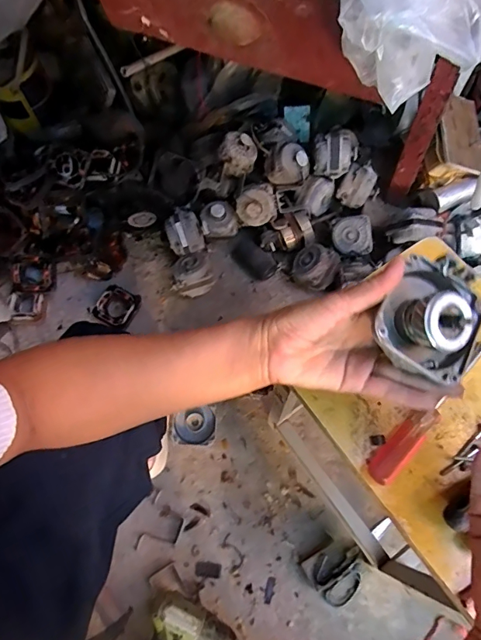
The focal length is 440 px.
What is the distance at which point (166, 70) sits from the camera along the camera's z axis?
40.93 inches

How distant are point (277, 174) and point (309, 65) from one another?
47.5 centimetres

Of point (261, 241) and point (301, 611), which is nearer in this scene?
point (301, 611)

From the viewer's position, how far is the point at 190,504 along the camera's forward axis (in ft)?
2.665

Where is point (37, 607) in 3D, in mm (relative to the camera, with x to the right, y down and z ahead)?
(-190, 269, 413)

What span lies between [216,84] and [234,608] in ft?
3.544

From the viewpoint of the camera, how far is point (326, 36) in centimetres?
38.9

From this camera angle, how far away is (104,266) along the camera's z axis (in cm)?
94.1

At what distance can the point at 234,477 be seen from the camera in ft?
2.714

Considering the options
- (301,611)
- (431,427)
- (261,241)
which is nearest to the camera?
(431,427)

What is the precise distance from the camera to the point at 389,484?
39.3 centimetres

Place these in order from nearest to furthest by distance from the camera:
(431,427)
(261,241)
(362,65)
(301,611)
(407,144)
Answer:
(362,65) → (431,427) → (301,611) → (407,144) → (261,241)

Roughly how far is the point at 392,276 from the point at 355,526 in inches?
21.56

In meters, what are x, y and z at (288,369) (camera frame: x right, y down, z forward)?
(0.038, 0.040, 0.349)

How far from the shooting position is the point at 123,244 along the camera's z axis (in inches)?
39.60

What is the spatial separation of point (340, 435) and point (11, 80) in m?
1.047

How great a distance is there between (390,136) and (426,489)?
81.2cm

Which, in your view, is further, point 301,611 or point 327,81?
point 301,611

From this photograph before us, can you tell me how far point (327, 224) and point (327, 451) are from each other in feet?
1.549

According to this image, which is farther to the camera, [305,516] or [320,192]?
[320,192]

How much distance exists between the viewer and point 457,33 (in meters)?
0.287

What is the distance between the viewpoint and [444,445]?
0.410 m

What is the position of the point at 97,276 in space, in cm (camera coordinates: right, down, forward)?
(-30.7, -9.4, 94.7)
